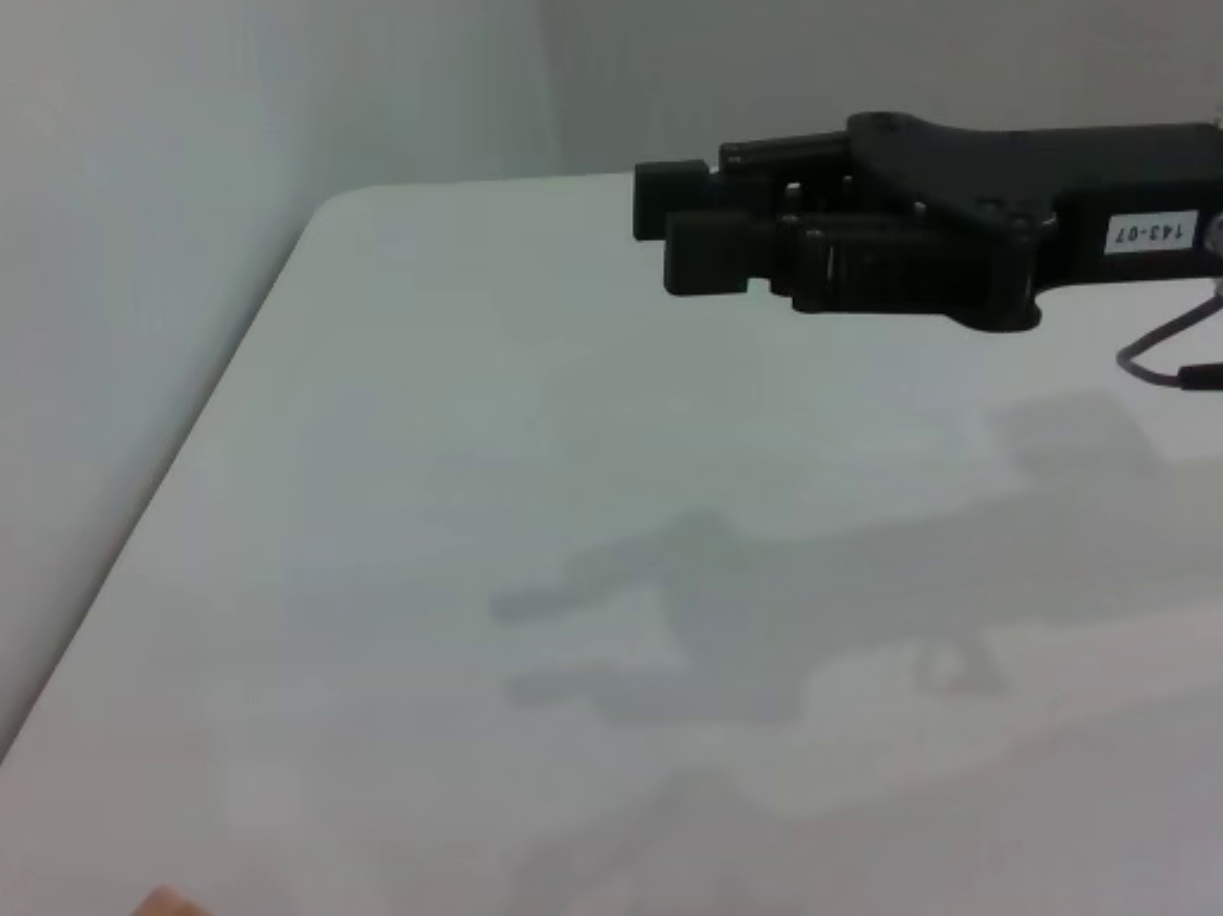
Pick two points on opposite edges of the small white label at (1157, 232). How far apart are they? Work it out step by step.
True span ≈ 2.0 cm
Edge pixels: (1108, 236), (1196, 229)
Span in the image = sqrt((1196 - 1108)^2 + (236 - 229)^2) = 88 px
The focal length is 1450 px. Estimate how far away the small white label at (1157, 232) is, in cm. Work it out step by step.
Depth = focal length * true span / span in the image = 1450 * 2.0 / 88 = 33.0 cm
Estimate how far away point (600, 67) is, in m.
1.076
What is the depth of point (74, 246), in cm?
49.1
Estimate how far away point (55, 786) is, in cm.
41.7
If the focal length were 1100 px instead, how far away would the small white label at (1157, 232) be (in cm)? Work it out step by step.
Depth = focal length * true span / span in the image = 1100 * 2.0 / 88 = 25.0 cm
